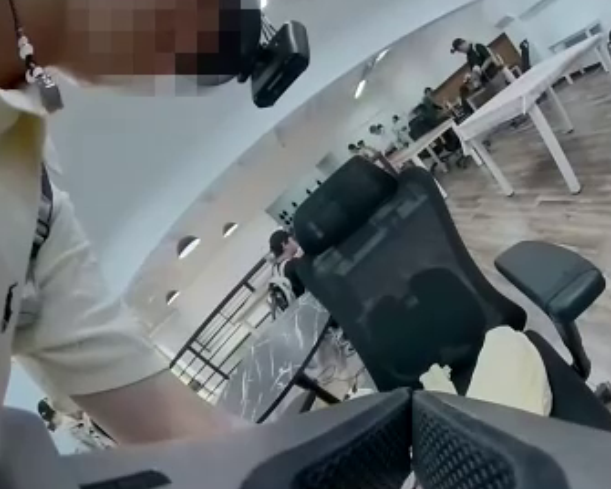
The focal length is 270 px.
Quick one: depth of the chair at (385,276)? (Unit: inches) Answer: 30.8 in
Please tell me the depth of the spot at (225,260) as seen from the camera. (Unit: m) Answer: 8.169 m
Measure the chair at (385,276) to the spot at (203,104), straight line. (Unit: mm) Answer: 4035 mm
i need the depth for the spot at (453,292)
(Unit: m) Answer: 0.664 m
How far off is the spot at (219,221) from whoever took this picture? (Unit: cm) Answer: 714.0 cm
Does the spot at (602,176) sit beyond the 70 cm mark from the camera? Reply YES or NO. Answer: YES
